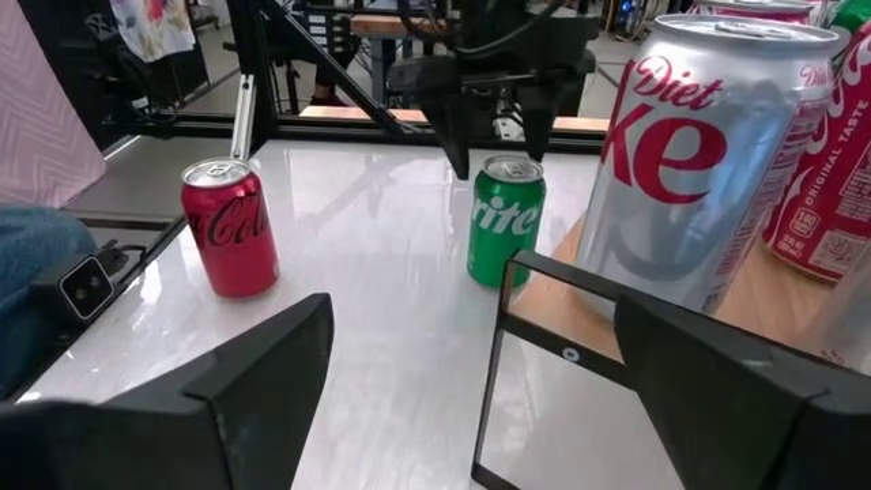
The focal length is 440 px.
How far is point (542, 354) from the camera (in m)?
0.225
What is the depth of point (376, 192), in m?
0.636
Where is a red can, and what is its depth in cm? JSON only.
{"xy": [222, 191], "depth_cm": 36.5}
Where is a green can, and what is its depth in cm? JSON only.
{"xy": [509, 181], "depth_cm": 37.7}
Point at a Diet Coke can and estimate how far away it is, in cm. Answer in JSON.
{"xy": [724, 93], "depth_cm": 13.4}
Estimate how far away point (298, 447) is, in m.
0.087
